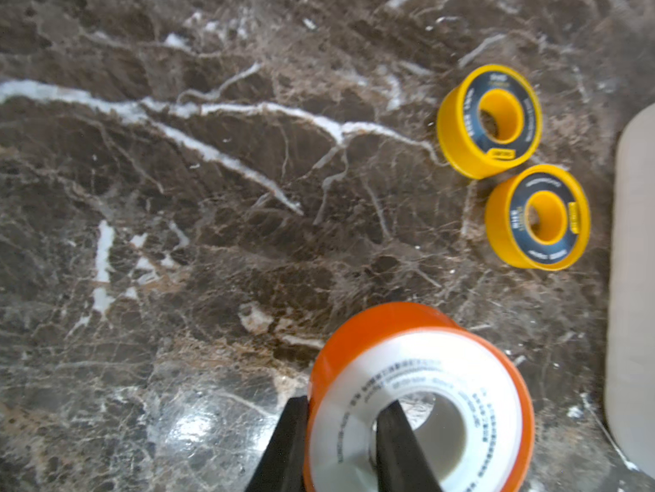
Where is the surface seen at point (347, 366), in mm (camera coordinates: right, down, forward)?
(6, 32, 80)

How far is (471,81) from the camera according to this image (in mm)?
152

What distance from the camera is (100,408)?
0.133 metres

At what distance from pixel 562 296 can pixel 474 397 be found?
0.139 m

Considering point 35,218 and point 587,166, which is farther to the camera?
point 587,166

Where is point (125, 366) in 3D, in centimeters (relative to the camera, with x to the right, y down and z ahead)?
(-9.2, 5.2, 13.5)

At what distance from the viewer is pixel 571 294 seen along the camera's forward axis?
0.573 feet

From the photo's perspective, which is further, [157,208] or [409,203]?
[409,203]

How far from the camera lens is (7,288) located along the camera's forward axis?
131 millimetres

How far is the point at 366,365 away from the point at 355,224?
8.7 centimetres

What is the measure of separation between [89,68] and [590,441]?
13.34 inches

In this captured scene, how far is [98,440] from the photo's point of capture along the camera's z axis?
0.434 feet

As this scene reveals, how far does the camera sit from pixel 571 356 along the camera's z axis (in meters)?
0.172

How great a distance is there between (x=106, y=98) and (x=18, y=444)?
0.483 ft

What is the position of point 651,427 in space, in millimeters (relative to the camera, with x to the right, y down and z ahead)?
(164, 86, 136)

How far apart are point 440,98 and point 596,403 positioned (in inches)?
8.03

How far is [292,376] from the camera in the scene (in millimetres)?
146

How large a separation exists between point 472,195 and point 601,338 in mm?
124

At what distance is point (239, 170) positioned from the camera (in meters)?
0.148

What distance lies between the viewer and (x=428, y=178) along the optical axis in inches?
6.47

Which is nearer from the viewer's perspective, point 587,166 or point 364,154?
point 364,154
